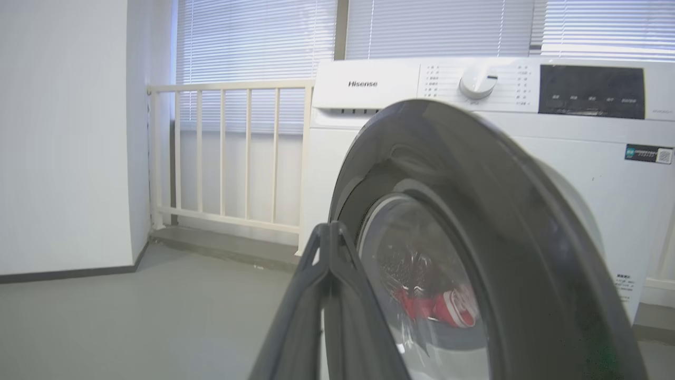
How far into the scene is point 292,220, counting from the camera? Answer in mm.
It's about 1342 mm away.
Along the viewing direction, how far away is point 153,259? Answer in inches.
Estimated at 53.8 in.
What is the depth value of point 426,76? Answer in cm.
The camera is 43.8 cm from point 426,76.
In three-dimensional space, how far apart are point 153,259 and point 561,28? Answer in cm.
About 224.6 cm, straight-line.
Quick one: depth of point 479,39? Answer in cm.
Somewhere near 106.8 cm.
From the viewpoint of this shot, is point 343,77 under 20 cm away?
no
